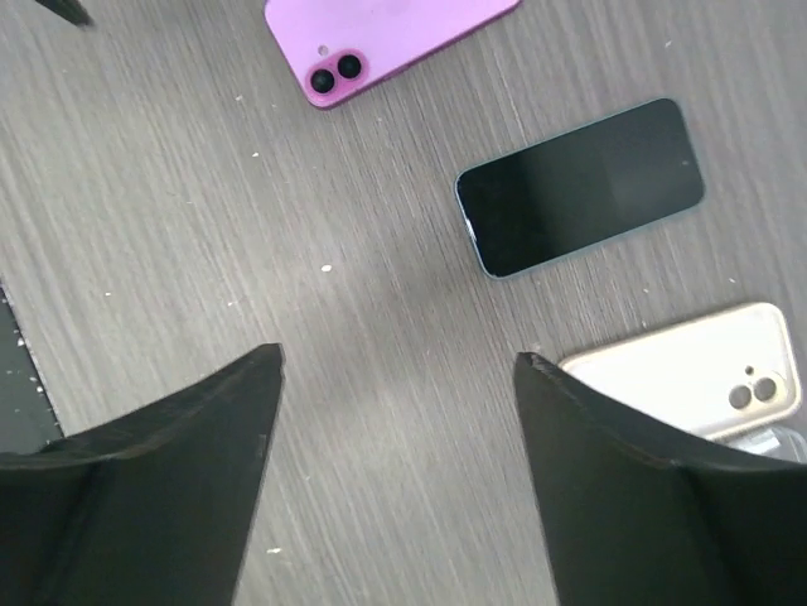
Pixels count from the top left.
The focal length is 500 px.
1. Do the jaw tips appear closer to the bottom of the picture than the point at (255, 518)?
No.
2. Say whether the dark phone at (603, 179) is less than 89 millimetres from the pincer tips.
No.
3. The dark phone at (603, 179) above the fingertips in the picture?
Yes.
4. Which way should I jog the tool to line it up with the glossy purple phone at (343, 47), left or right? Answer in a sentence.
In the photo, the glossy purple phone at (343, 47) is found to the left of the gripper.
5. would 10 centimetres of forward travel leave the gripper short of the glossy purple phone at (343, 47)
Yes.
